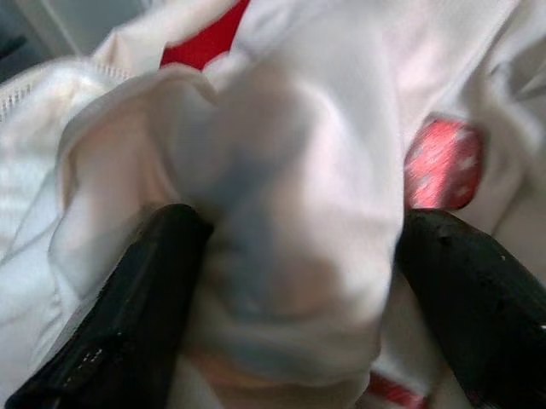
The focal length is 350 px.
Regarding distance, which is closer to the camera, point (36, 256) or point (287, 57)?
point (287, 57)

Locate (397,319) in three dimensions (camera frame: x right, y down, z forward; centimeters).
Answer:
(3.0, 2.9, 8.3)

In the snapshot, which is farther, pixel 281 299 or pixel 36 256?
pixel 36 256

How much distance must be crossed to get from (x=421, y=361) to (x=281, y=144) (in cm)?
6.1

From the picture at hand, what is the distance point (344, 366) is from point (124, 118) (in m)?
0.086

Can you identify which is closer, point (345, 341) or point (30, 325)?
point (345, 341)

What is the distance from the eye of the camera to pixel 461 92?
99mm

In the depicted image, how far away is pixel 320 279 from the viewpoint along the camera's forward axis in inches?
2.79

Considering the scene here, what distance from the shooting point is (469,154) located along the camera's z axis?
0.318ft

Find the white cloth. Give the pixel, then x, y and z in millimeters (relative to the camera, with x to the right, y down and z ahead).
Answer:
(290, 213), at (4, 2, 70)

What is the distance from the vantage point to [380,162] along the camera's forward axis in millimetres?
76

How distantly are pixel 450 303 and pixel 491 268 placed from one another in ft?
0.042

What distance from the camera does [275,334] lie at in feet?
0.236

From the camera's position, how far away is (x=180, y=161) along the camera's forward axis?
0.305 ft

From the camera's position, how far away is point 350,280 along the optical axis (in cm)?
7.3

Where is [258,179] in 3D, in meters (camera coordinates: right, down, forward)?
(-0.003, -0.005, 0.074)

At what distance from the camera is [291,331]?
7.1 cm
